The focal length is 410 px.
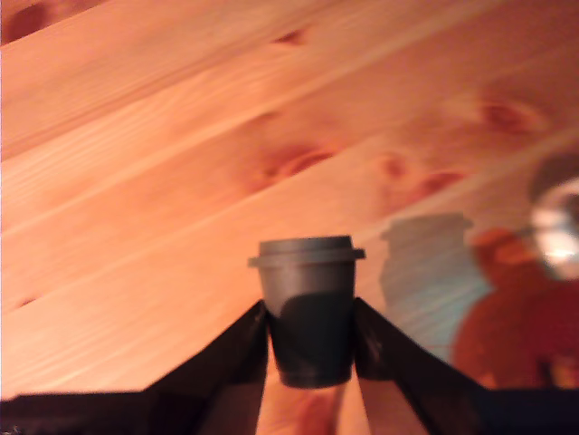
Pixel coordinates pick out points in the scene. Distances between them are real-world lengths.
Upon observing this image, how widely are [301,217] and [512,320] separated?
11.5 centimetres

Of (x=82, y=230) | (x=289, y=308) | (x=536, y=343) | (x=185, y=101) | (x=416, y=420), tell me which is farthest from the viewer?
(x=185, y=101)

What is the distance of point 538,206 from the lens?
8.44 inches

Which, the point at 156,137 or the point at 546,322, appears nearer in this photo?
the point at 546,322

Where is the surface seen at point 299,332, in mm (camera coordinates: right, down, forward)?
(2, 30, 111)

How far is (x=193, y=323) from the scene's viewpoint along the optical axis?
211mm

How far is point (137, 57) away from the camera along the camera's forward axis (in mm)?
280

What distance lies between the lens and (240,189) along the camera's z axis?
0.775 ft

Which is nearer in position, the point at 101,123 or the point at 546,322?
the point at 546,322

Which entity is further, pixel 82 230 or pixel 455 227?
pixel 82 230

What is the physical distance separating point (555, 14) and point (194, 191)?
252 millimetres

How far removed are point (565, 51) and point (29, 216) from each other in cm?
33.7

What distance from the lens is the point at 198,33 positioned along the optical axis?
28.2 cm

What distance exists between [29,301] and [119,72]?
0.510 ft

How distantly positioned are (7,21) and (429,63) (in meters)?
0.310

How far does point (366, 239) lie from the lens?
8.58 inches

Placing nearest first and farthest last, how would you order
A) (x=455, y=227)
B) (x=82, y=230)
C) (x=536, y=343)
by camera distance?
(x=536, y=343) → (x=455, y=227) → (x=82, y=230)

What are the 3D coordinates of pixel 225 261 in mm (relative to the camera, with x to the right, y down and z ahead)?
(-36, 22, 222)

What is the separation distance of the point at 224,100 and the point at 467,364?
0.663ft

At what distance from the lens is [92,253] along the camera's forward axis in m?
0.232

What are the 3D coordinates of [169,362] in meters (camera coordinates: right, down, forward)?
(-0.062, 0.071, 0.206)

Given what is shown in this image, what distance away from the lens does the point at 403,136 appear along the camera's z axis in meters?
0.238

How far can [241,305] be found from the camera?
21.2 centimetres
